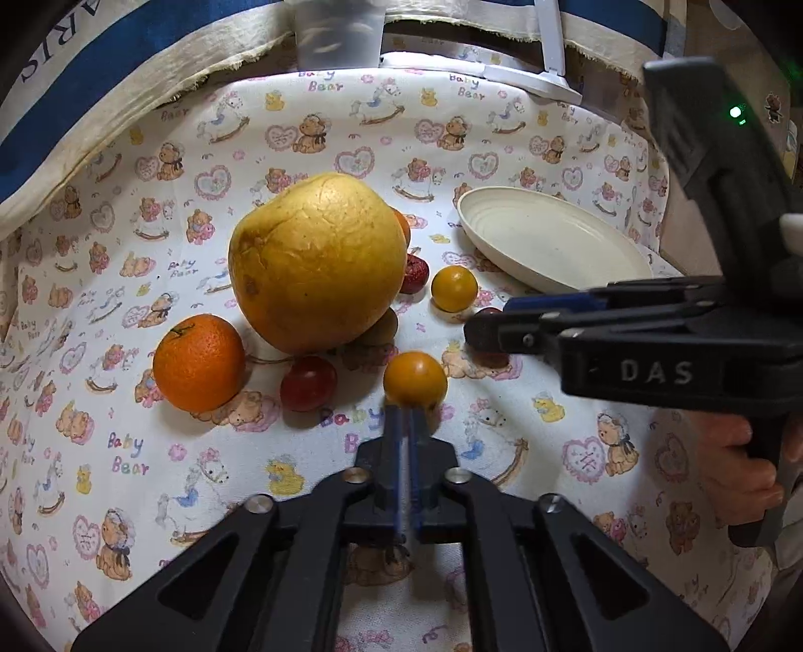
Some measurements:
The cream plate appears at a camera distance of 25 cm.
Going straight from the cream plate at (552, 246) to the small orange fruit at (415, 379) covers 21 cm.
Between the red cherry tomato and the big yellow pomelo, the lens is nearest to the big yellow pomelo.
